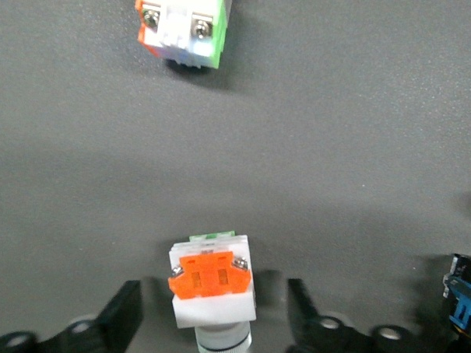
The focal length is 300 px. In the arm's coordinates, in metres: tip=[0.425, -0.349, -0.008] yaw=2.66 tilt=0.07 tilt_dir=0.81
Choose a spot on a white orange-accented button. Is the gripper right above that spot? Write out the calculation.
White orange-accented button: at (212, 283)
Where the gripper would land: (215, 303)
Gap right in the picture ≈ 0.001 m
Gap up in the picture ≈ 0.026 m
Picture right, in the arm's axes = (cos(yaw), sin(yaw)) = (cos(2.66), sin(2.66)) = (-0.886, 0.463)
Picture up, in the arm's axes = (-sin(yaw), cos(yaw)) = (-0.463, -0.886)
Move = gap right × picture right + gap up × picture up = 0.001 × (-0.886, 0.463) + 0.026 × (-0.463, -0.886) = (-0.013, -0.023) m
Goal = tip + move = (0.425, -0.349) + (-0.013, -0.023) = (0.412, -0.372) m
Distance to move = √((-0.013)² + (-0.023)²) = 0.026 m
Lined up (within 0.02 m)? 0.026 ≥ 0.02, so no
